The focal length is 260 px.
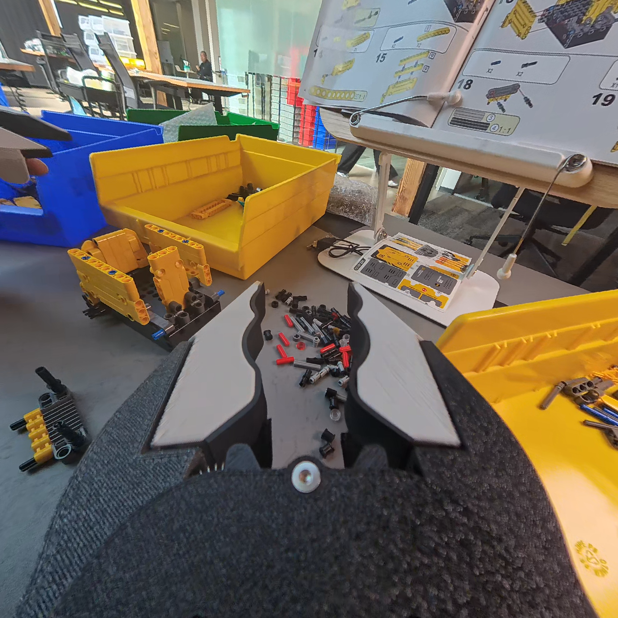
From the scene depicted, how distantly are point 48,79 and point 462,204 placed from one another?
18.788 feet

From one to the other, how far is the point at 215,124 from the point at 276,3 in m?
5.267

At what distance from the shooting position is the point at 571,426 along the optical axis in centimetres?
20.7

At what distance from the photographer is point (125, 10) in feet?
12.893

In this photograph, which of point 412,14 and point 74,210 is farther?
point 74,210

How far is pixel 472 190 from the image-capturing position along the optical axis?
11.069ft

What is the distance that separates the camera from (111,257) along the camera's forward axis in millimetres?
229

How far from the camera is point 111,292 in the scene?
0.637 feet

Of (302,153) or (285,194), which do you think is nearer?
(285,194)

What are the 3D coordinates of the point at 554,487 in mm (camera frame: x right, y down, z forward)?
(163, 118, 172)

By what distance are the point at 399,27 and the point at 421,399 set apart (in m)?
0.336

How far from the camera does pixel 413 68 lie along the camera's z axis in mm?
233

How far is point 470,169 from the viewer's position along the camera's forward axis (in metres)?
0.236

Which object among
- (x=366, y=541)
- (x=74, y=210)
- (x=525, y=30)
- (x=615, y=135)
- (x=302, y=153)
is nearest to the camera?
(x=366, y=541)

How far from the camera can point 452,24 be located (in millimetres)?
215

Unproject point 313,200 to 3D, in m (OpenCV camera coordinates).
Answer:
(0.007, -0.171, 0.407)

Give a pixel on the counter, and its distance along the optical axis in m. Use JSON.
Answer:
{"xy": [100, 361], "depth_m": 0.211}

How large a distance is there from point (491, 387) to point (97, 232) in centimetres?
48.1
